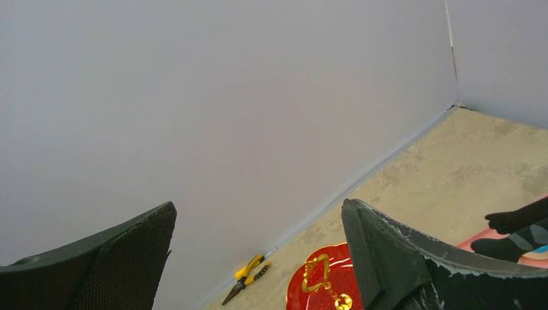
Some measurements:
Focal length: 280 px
The distance between the lens and the spot at pixel <373, 92> is 75.1 centimetres.
As far as I can tell, the spot at pixel <46, 99> is 49.2 centimetres from the camera.
Between the spot at pixel <212, 117> and the spot at pixel <260, 188>, the object deeper in the scene is the spot at pixel <260, 188>.
The spot at pixel <400, 197> lies at a distance from the spot at pixel <260, 188> of about 36.6 centimetres.
The spot at pixel <46, 99> and the spot at pixel <11, 204> are 22.2 centimetres apart.
